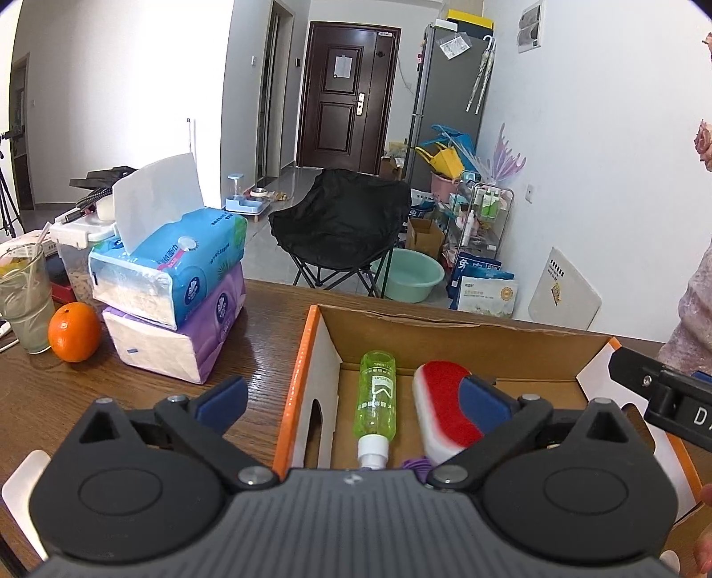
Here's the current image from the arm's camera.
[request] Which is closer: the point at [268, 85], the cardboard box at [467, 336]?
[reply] cardboard box at [467, 336]
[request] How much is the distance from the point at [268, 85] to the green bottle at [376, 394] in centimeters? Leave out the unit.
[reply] 361
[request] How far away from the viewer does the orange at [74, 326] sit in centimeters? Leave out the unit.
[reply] 24
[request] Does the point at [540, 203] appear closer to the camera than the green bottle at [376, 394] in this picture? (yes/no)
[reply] no
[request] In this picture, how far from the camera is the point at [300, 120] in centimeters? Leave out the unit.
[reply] 399
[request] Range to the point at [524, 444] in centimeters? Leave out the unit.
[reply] 7
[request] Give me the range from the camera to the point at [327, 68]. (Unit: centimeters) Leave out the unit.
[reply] 359
